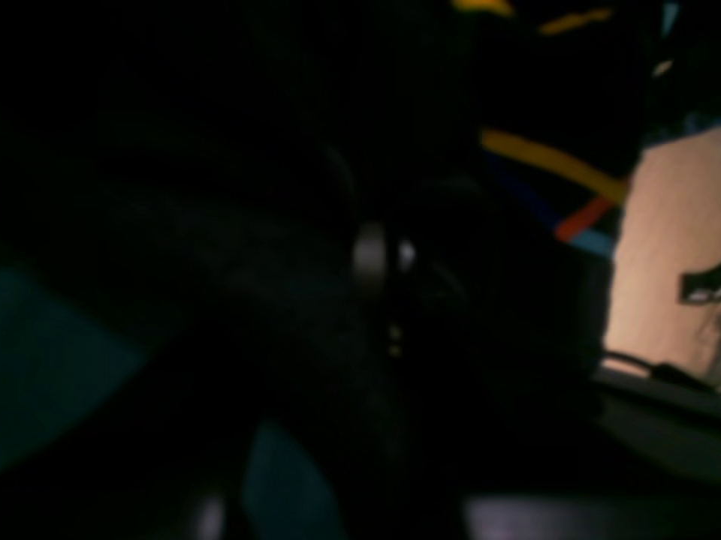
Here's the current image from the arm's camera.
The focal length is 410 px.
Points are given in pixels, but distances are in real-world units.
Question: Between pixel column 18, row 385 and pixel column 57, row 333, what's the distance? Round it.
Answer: 2cm.

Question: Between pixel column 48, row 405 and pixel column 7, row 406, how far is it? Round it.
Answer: 1cm.

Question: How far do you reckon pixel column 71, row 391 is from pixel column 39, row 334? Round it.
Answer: 2cm.

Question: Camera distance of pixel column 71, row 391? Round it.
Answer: 12cm.

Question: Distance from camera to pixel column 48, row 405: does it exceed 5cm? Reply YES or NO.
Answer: YES.

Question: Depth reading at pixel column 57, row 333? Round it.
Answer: 12cm.

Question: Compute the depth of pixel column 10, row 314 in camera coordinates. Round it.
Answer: 11cm.

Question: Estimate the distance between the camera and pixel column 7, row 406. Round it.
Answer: 11cm.

